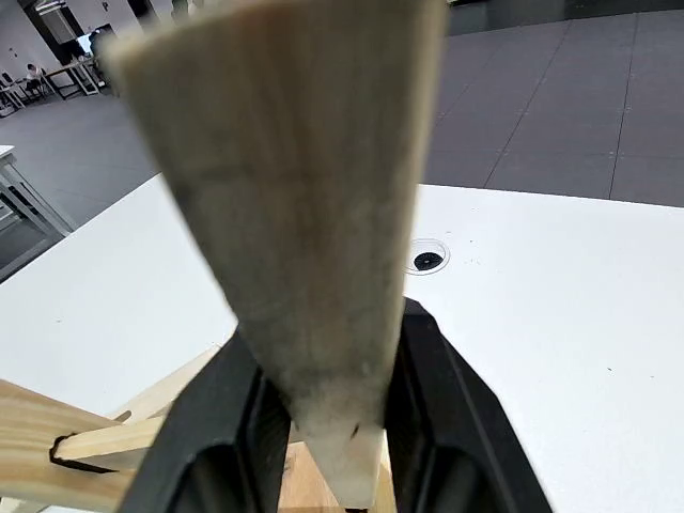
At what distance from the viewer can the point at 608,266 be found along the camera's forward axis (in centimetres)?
30.0

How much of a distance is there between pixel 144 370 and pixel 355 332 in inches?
15.64

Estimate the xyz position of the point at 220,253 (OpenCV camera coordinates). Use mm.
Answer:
(-17, -3, 45)

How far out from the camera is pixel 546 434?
9.08 inches

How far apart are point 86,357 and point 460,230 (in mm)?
485

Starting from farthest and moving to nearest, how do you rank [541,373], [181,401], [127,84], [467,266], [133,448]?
[467,266]
[541,373]
[133,448]
[181,401]
[127,84]

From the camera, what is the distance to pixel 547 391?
24.8 cm

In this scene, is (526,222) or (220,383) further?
(526,222)

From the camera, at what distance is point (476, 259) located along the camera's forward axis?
34.8cm

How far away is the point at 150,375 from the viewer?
36.0cm

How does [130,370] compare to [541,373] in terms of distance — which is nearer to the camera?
[541,373]

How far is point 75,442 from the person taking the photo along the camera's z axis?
0.137 m

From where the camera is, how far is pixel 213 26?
30 millimetres

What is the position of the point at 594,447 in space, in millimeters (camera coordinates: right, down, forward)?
(172, 115, 218)

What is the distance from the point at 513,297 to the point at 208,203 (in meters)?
0.323

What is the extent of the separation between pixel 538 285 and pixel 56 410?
0.358m

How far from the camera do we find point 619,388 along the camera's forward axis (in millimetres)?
235

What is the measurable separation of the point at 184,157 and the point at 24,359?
22.91 inches

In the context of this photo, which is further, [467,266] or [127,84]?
[467,266]

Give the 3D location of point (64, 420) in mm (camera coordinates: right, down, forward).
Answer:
(-123, 65, 144)

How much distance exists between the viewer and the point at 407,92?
0.113 feet

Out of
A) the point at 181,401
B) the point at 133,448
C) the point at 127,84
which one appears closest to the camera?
the point at 127,84

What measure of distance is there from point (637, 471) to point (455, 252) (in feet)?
0.745
